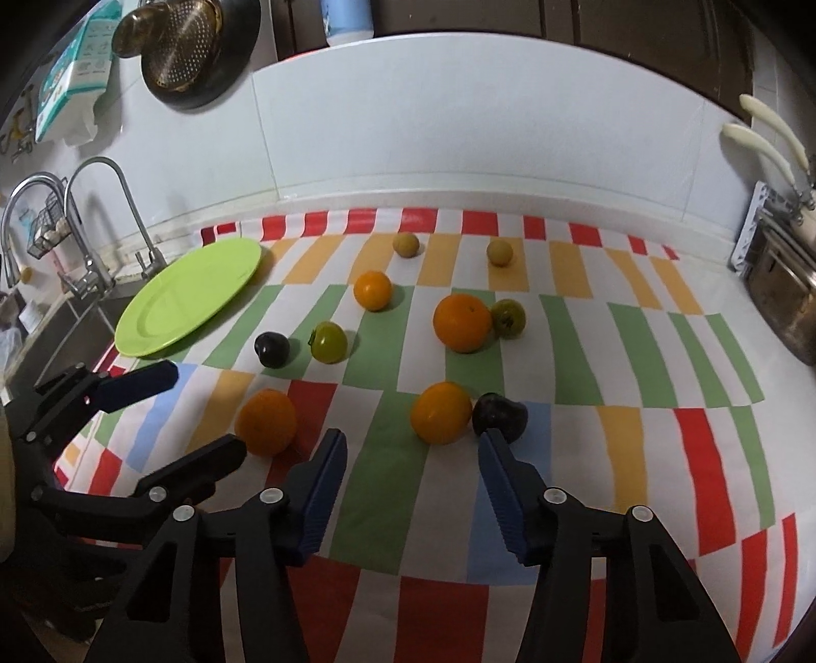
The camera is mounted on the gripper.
Prompt: Does `assert z(the dark plum) <= z(the small orange at [373, 289])` pass, with z the distance along the camera's optical axis?
a) no
b) yes
Response: b

Prompt: If the dark plum and the small orange at [373, 289] are sorted by x with reverse=False, which ends up last, the dark plum or the small orange at [373, 289]?
a) the dark plum
b) the small orange
Response: a

Prompt: Imagine arms parked at each side of the frame. Which arm, right or left, would need to stretch more to reach the green plate at [188, 301]?
a) right
b) left
Response: a

Prompt: Treated as a south-up map, would the small orange at [373, 289] lie to the north of the dark plum?
a) no
b) yes
Response: a

